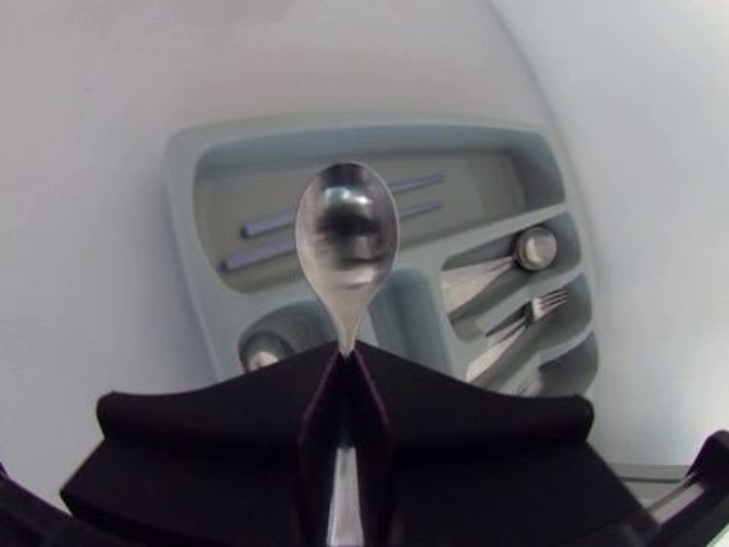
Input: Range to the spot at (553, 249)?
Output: about 328 mm
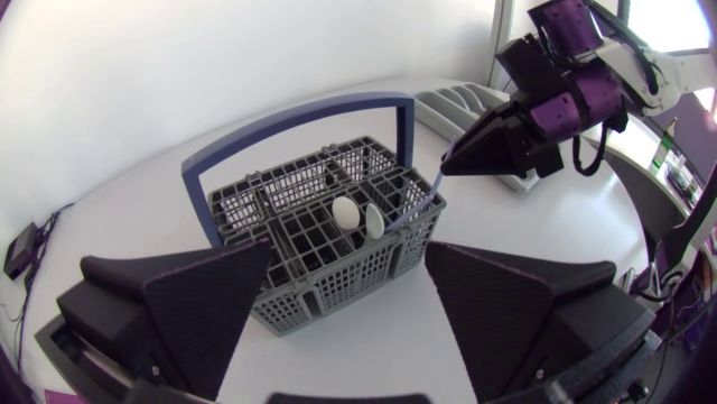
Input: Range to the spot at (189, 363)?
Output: about 47 mm
